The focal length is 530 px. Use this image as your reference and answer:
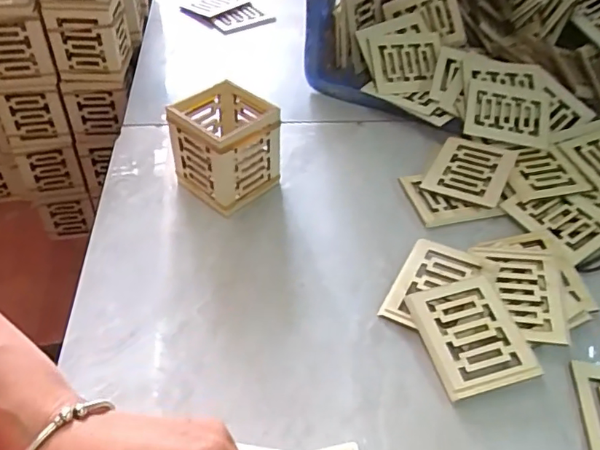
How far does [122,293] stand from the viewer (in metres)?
0.40

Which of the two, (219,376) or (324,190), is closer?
(219,376)

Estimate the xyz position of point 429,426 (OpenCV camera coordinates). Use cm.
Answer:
(8.1, 12.6, 33.3)

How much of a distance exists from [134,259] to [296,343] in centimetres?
15.1

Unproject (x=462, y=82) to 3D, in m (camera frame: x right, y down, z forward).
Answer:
(0.164, -0.144, 0.536)

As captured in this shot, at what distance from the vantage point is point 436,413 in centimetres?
33.9

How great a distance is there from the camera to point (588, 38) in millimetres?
587

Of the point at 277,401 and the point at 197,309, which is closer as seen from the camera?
the point at 277,401

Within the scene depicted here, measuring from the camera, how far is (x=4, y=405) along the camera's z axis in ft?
0.73

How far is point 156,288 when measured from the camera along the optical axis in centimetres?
40.3

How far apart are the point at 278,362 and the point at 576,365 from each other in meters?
0.20

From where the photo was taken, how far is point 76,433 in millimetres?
223

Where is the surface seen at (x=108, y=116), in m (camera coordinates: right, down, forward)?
(-0.226, -0.127, 0.626)

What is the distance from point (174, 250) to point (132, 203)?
8.5 cm

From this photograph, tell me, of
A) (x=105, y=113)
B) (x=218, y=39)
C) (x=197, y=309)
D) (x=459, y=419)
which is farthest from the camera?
(x=218, y=39)

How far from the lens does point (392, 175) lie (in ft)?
1.65

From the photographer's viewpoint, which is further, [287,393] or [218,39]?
[218,39]

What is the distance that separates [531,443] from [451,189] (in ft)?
0.73

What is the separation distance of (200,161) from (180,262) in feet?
0.28

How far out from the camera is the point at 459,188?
18.78 inches

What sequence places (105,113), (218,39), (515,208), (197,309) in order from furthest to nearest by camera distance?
(218,39)
(105,113)
(515,208)
(197,309)

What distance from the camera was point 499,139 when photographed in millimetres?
513

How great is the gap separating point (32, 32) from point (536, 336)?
54.4 centimetres
